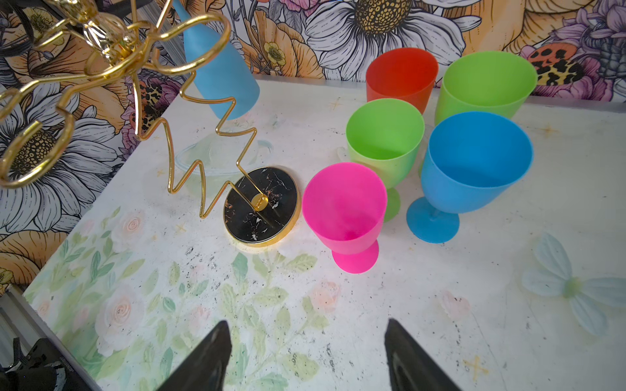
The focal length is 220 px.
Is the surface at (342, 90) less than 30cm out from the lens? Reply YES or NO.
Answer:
NO
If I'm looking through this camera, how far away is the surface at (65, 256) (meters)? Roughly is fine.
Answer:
0.52m
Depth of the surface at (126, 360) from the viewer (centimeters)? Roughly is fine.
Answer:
38cm
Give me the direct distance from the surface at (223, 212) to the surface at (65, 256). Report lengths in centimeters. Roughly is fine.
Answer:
43cm
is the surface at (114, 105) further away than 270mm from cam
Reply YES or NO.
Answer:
YES
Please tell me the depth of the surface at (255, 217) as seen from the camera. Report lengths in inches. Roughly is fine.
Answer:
16in
